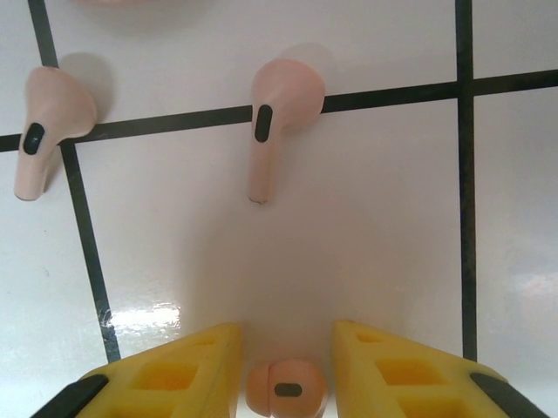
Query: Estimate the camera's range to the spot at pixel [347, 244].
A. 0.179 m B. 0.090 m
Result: B.
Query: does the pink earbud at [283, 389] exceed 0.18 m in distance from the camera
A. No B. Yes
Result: A.
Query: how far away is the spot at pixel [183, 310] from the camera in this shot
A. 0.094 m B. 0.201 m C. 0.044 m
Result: A.
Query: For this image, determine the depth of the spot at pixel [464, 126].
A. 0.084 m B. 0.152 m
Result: A.
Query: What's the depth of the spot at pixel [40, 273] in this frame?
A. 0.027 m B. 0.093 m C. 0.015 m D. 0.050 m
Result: B.
